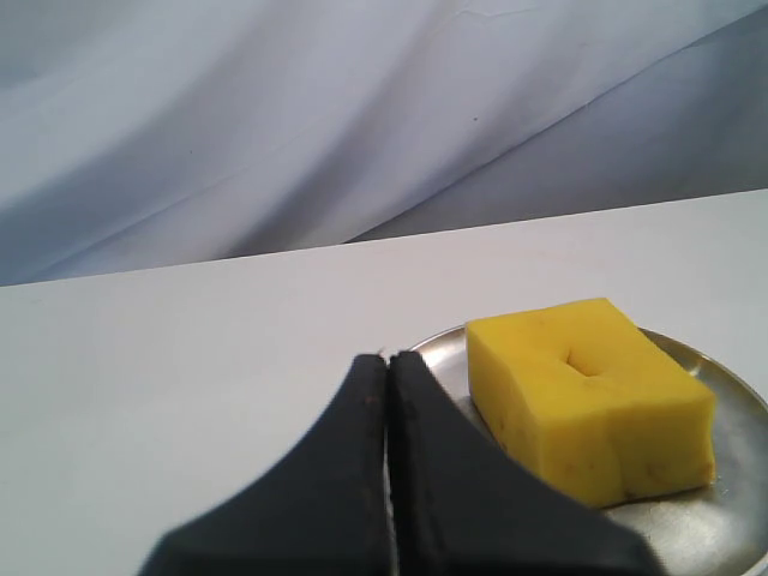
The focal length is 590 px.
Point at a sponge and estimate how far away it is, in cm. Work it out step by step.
Location: (588, 397)
Opposite edges: (486, 423), (705, 384)
Apparent size = √((705 - 486)² + (423 - 384)²) = 222 px
Physical size ≈ 9.6 cm
Distance from the camera = focal length · physical size / apparent size = 590 · 9.6 / 222 = 25.5 cm
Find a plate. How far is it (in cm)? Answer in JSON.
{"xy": [726, 541], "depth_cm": 22.2}
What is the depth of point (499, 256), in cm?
50.2
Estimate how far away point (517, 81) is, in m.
0.66
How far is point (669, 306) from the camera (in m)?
0.40
